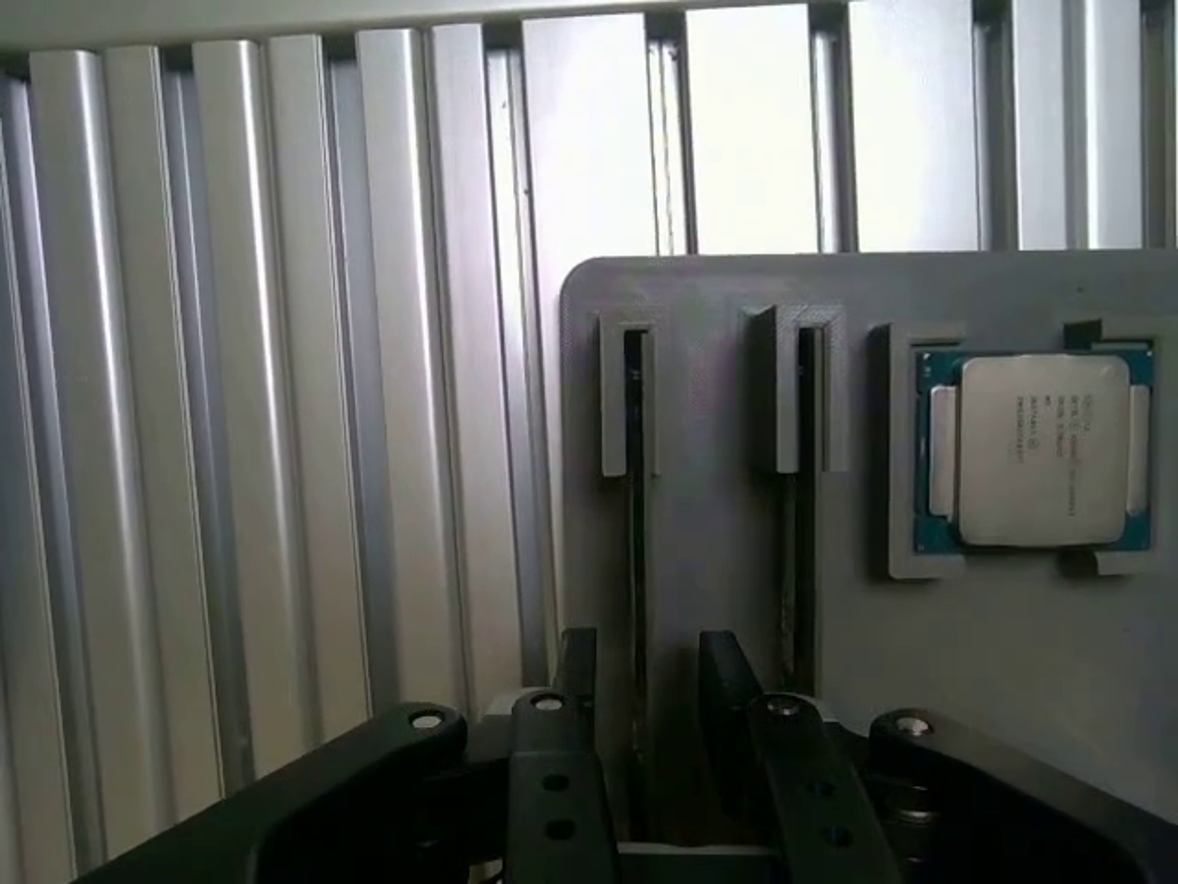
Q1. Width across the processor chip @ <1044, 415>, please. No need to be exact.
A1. 4cm.

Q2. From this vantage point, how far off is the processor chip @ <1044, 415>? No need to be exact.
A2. 16cm.

